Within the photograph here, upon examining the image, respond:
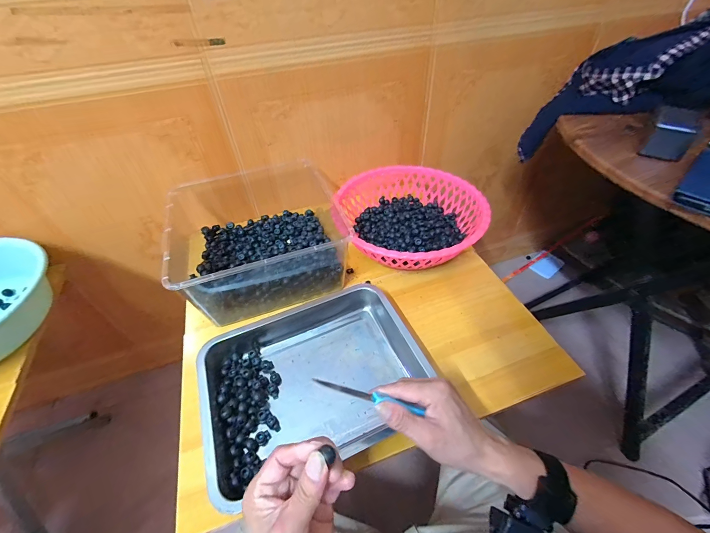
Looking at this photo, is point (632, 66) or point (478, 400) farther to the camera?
point (632, 66)

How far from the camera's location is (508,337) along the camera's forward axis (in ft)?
1.733

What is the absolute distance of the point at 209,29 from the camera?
1.713ft

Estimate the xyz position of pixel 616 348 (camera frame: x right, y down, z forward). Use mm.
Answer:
(860, 270, 1032)

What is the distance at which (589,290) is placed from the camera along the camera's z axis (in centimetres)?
129.7

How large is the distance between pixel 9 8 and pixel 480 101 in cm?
86.6

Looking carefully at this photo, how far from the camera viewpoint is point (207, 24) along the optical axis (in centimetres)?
51.7

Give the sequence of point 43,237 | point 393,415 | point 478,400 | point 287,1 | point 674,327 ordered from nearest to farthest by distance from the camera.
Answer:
1. point 393,415
2. point 478,400
3. point 287,1
4. point 43,237
5. point 674,327

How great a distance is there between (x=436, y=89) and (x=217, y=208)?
0.576 metres

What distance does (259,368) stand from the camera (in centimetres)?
50.1

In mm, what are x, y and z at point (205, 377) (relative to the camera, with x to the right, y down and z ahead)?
(-218, 162, 457)

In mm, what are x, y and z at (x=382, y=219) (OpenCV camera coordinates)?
(60, -104, 692)

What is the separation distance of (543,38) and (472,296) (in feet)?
2.086

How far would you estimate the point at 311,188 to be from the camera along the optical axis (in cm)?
76.2

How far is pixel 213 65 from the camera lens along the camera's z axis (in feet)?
1.828

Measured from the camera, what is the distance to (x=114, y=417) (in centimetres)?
91.1

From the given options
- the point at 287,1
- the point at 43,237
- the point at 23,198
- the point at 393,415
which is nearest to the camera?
the point at 393,415

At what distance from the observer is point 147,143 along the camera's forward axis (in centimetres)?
60.2

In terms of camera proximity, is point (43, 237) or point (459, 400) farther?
point (43, 237)

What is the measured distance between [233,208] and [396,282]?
420 mm

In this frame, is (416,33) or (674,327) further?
(674,327)

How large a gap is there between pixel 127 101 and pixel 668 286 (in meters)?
1.696

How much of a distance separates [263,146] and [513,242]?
3.557 feet
